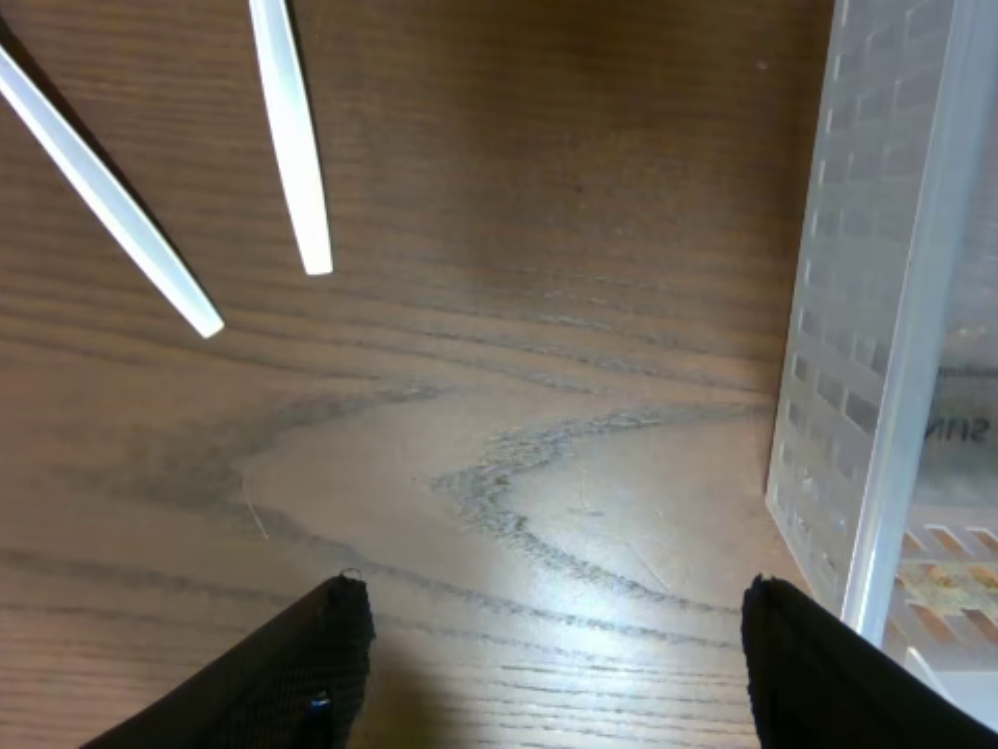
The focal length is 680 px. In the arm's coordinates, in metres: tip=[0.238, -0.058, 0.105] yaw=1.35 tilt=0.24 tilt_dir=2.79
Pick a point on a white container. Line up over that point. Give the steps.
White container: at (990, 454)
Where the gripper would land: (535, 402)
Offset right in the image: about 0.146 m
Offset up in the image: about -0.017 m
Image right, in the arm's axes = (cos(yaw), sin(yaw)) = (cos(1.35), sin(1.35)) = (0.219, 0.976)
Image up, in the arm's axes = (-sin(yaw), cos(yaw)) = (-0.976, 0.219)
Move = offset right * image right + offset up * image up = 0.146 * (0.219, 0.976) + (-0.017) * (-0.976, 0.219) = (0.049, 0.139) m
Target = tip + move = (0.238, -0.058) + (0.049, 0.139) = (0.287, 0.081) m
Distance to move = sqrt(0.049^2 + 0.139^2) = 0.147 m
Lined up before the move (within 0.02 m)? 0.147 >= 0.02, so no
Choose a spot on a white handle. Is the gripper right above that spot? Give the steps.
White handle: at (275, 40)
Where the gripper would land: (535, 402)
Offset right in the image: about -0.071 m
Offset up in the image: about 0.103 m
Image right, in the arm's axes = (cos(yaw), sin(yaw)) = (cos(1.35), sin(1.35)) = (0.219, 0.976)
Image up, in the arm's axes = (-sin(yaw), cos(yaw)) = (-0.976, 0.219)
Move = offset right * image right + offset up * image up = -0.071 * (0.219, 0.976) + 0.103 * (-0.976, 0.219) = (-0.116, -0.047) m
Target = tip + move = (0.238, -0.058) + (-0.116, -0.047) = (0.122, -0.105) m
Distance to move = sqrt((-0.116)^2 + (-0.047)^2) = 0.125 m
Lined up (within 0.02 m)? 0.125 >= 0.02, so no
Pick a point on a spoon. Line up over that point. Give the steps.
Spoon: at (102, 194)
Where the gripper would land: (535, 402)
Offset right in the image: about -0.125 m
Offset up in the image: about 0.062 m
Image right, in the arm's axes = (cos(yaw), sin(yaw)) = (cos(1.35), sin(1.35)) = (0.219, 0.976)
Image up, in the arm's axes = (-sin(yaw), cos(yaw)) = (-0.976, 0.219)
Move = offset right * image right + offset up * image up = -0.125 * (0.219, 0.976) + 0.062 * (-0.976, 0.219) = (-0.088, -0.108) m
Target = tip + move = (0.238, -0.058) + (-0.088, -0.108) = (0.150, -0.166) m
Distance to move = sqrt((-0.088)^2 + (-0.108)^2) = 0.139 m
Lined up before the move (within 0.02 m)? 0.139 >= 0.02, so no
